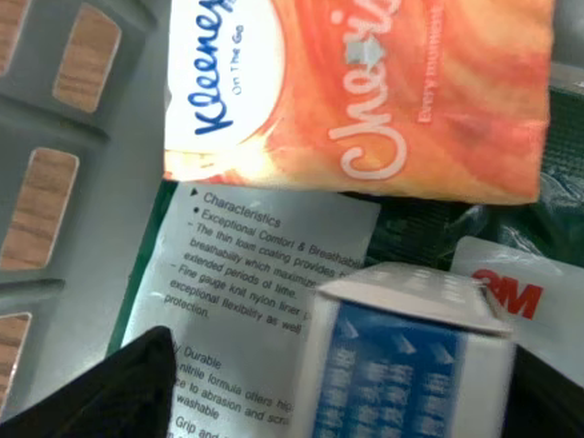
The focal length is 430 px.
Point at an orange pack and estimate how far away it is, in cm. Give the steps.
Location: (359, 64)
Opposite edges: (170, 55), (547, 81)
Size in the image = √((547 - 170)² + (81 - 55)²) = 378 px
Real size ≈ 7.2 cm
Depth = focal length × real size / size in the image = 430 × 7.2 / 378 = 8.2 cm
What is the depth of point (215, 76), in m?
0.08
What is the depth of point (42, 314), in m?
0.10
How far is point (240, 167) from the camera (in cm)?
8.5
